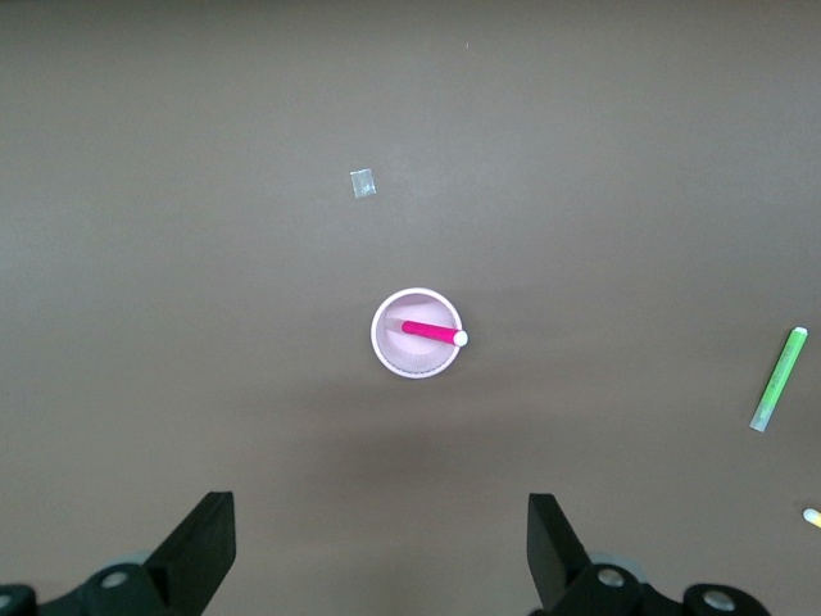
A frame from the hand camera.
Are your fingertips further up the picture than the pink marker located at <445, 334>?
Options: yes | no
no
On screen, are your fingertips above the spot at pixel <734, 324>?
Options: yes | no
no
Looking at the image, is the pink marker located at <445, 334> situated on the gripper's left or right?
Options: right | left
right
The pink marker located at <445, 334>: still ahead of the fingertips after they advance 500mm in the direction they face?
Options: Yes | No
No
